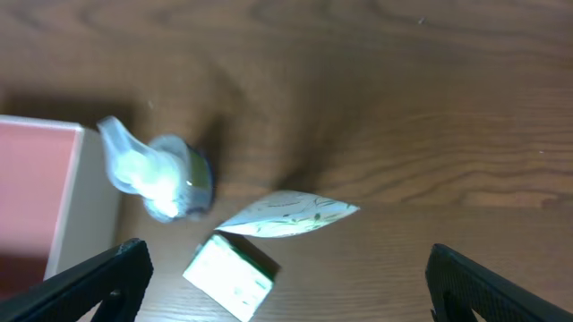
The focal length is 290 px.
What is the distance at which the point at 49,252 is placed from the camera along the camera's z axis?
0.347 metres

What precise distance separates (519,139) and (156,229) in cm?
48.1

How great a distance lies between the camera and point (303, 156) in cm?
37.2

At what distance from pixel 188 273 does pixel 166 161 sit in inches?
5.93

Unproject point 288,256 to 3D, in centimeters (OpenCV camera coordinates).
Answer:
(0.6, 11.7, 35.1)

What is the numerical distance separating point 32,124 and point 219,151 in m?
0.190

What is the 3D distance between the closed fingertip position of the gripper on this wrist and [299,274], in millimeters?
274

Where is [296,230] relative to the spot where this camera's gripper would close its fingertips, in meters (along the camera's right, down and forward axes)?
(0.008, 0.006, 0.075)

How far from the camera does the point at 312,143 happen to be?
375 mm

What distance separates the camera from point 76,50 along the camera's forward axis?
392mm

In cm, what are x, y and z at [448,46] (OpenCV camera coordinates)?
(22.9, -15.8, 40.1)

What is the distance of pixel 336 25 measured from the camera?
1.327ft

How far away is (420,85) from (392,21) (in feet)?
0.329

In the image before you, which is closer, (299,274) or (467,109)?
(299,274)

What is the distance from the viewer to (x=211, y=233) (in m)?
0.355

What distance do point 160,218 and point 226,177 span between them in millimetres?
113

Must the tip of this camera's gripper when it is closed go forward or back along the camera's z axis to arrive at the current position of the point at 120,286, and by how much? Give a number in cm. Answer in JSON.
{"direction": "back", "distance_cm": 1.7}

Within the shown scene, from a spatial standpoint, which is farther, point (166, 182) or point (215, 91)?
point (215, 91)

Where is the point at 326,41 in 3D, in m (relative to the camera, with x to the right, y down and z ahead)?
(0.059, -0.163, 0.400)

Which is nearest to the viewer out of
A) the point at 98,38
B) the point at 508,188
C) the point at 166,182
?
the point at 166,182

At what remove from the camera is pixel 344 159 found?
1.222 feet

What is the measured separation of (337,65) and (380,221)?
21.2cm

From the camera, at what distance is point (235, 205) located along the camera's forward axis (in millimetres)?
361

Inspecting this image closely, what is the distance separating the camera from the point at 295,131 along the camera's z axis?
378 mm

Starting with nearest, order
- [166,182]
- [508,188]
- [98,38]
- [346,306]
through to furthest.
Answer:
1. [166,182]
2. [346,306]
3. [508,188]
4. [98,38]

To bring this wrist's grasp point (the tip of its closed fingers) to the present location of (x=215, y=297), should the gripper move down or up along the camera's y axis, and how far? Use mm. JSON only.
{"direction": "down", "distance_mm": 117}
